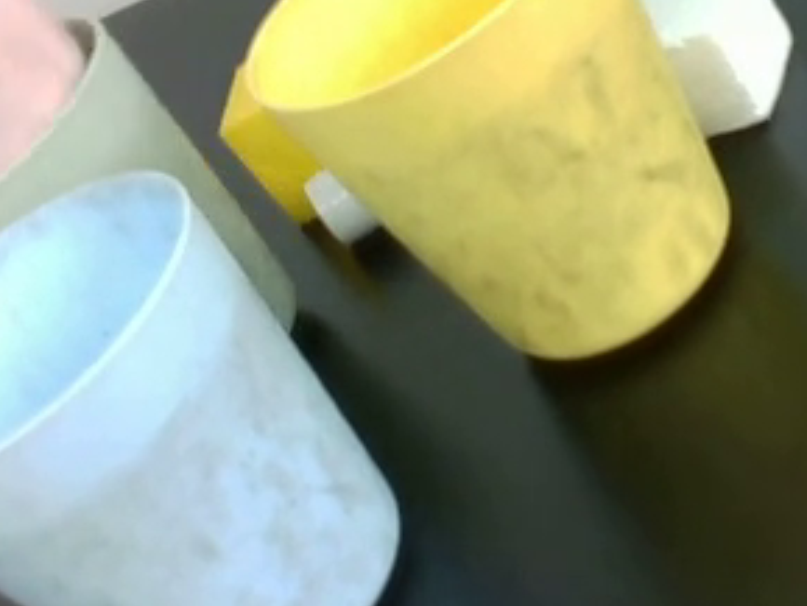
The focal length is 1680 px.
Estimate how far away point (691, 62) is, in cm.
37.9
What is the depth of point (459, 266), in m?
0.340
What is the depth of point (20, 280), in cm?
34.0
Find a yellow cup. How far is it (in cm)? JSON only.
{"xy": [467, 62], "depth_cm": 30.3}
